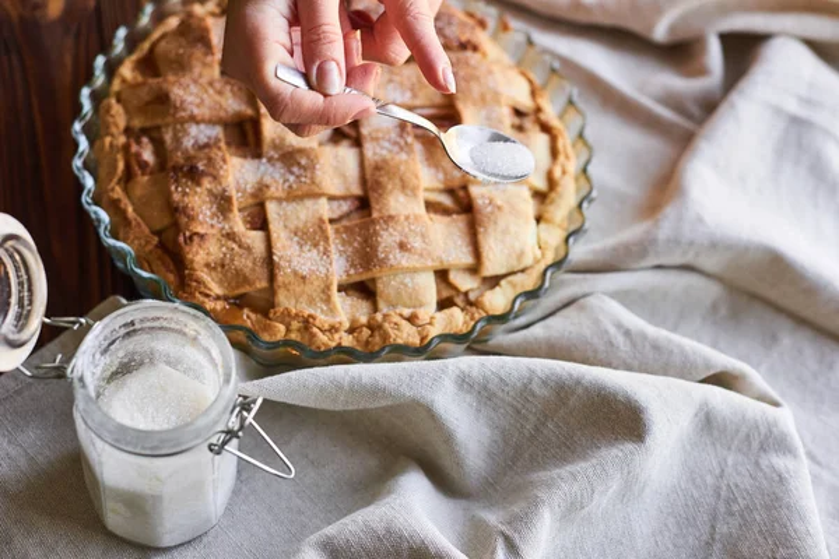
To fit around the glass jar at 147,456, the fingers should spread 7.0 cm.
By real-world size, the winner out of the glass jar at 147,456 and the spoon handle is the glass jar.
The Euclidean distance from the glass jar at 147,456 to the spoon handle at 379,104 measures 22.6 cm.
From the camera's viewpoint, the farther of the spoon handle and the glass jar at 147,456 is the spoon handle.
